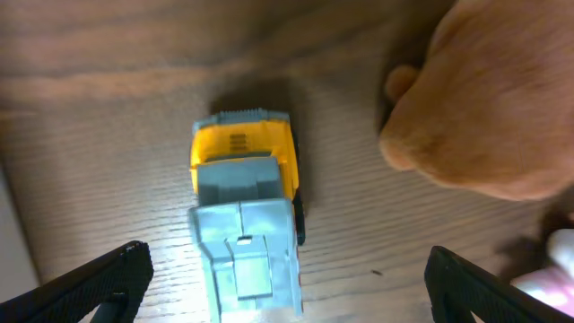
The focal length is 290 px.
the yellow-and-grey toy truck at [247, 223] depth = 12.8 centimetres.
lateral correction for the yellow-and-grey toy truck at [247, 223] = Left.
